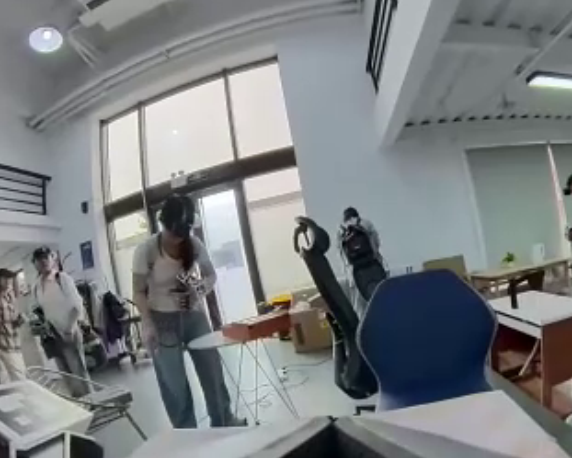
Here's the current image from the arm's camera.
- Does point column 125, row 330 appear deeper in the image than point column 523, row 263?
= Yes
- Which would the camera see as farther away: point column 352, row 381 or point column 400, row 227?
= point column 400, row 227
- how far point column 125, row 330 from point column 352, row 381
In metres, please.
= 4.15
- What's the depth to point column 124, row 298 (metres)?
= 4.17
